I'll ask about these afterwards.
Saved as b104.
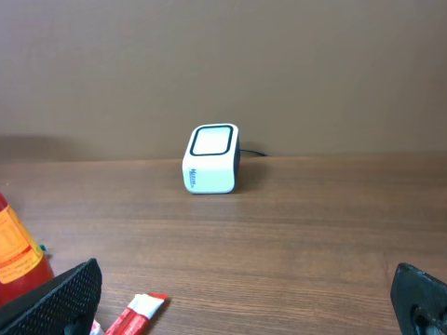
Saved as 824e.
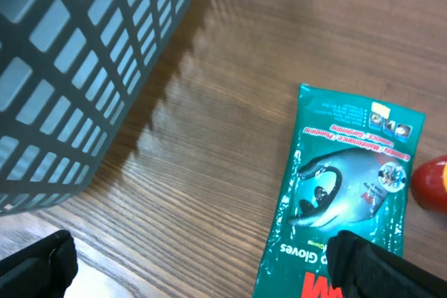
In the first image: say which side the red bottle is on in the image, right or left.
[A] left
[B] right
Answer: A
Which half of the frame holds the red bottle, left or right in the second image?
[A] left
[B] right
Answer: B
